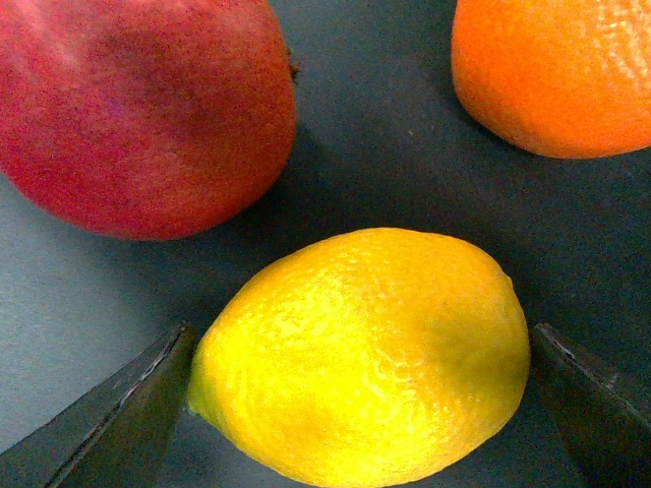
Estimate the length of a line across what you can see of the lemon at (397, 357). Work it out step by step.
Actual span ≈ 7.7 cm
Endpoints: (193, 357), (529, 357)
Apparent span = 529 − 193 = 336 px
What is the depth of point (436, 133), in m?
0.156
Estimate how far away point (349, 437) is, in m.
0.077
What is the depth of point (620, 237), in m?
0.156
